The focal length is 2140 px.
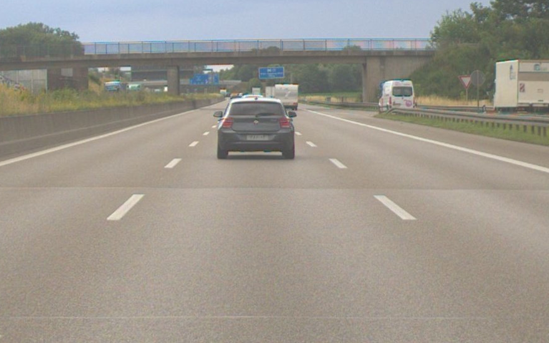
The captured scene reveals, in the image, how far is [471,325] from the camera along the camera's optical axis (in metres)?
13.7

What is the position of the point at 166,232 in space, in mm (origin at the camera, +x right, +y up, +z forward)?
(-1138, -643, 22466)

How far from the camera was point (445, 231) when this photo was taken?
2310 centimetres

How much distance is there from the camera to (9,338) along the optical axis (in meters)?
13.0

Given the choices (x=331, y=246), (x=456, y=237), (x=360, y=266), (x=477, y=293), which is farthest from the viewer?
(x=456, y=237)

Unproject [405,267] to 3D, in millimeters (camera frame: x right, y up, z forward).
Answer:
(1125, -813, 18349)

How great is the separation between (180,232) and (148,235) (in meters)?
0.43

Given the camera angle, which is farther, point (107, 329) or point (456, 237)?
point (456, 237)

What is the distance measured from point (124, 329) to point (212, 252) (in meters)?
5.85

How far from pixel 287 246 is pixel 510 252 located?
2173mm

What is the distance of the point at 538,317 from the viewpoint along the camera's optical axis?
14.3 m

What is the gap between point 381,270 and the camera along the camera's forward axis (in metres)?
17.9

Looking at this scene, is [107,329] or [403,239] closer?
[107,329]

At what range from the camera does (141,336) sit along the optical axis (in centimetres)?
1308

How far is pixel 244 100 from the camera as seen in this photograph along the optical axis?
1846 inches

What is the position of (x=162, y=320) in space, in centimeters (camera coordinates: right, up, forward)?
(-73, -97, 1403)

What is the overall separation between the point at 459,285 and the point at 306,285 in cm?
118

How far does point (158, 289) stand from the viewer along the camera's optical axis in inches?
636

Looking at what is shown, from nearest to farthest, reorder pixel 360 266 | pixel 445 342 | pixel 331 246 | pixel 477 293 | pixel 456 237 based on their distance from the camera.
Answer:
pixel 445 342 < pixel 477 293 < pixel 360 266 < pixel 331 246 < pixel 456 237

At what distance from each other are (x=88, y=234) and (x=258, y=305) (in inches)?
288

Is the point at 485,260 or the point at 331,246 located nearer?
the point at 485,260

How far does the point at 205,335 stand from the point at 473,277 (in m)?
4.58

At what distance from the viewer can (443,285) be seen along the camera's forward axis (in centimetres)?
1655
